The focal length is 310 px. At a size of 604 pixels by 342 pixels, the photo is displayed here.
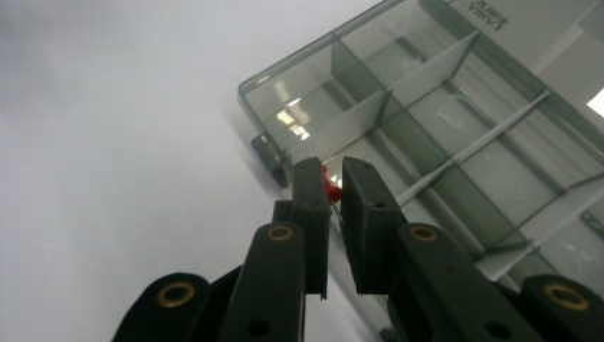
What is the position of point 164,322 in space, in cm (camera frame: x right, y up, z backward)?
(-2.2, -2.5, -5.1)

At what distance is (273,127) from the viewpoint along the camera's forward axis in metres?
0.204

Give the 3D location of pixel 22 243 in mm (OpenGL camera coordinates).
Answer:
(-171, -44, -189)

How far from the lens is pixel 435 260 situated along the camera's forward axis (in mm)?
62

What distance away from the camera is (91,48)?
239 mm

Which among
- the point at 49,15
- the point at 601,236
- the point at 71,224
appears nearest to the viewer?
the point at 601,236

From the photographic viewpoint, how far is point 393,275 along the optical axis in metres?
0.075

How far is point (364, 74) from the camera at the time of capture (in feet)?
0.564

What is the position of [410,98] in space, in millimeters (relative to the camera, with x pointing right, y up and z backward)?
(66, 45, -191)

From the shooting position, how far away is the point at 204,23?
23.9 cm

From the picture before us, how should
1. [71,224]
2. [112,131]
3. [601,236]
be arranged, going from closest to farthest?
[601,236] < [71,224] < [112,131]

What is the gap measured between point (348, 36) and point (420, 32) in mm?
66

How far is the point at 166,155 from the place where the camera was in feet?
0.667

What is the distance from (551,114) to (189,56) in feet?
0.755

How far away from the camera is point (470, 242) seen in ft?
0.559

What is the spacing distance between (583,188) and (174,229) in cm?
22.2

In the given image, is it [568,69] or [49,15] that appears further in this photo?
[49,15]

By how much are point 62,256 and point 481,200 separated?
23.3 cm

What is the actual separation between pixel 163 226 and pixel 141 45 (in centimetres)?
14.4

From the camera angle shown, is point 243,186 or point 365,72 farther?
point 243,186

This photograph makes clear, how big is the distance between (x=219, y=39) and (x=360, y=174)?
0.189 metres

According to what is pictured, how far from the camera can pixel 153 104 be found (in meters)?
0.218

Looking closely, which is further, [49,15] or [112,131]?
[49,15]
